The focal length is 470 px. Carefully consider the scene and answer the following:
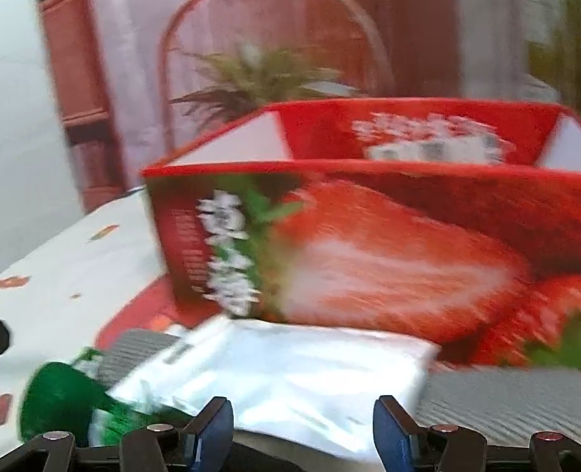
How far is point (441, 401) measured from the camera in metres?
0.22

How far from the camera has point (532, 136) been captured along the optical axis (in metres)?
0.40

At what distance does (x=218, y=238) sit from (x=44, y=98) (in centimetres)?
107.1

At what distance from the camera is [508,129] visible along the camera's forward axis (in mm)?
411

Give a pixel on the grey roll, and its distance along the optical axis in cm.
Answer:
[509,401], 21.2 cm

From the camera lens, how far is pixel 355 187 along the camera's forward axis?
0.26 m

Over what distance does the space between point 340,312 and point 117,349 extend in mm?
144

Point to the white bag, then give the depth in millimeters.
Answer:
(286, 372), 244 millimeters

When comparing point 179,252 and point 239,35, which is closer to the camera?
point 179,252

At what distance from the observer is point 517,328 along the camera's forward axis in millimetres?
253

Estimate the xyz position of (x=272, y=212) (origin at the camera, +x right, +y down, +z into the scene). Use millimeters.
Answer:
(-11, -14, 283)

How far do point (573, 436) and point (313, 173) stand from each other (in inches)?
7.73

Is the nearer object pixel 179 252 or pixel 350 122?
pixel 179 252

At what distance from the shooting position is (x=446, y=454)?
7.8 centimetres

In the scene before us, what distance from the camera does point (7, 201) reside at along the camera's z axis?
111.5 cm

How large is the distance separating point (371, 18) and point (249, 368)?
0.58 metres

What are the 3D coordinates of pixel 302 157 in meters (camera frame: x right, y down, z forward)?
(0.013, -0.084, 0.504)

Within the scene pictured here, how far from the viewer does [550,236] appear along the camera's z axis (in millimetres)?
224

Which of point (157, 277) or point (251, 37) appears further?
point (251, 37)
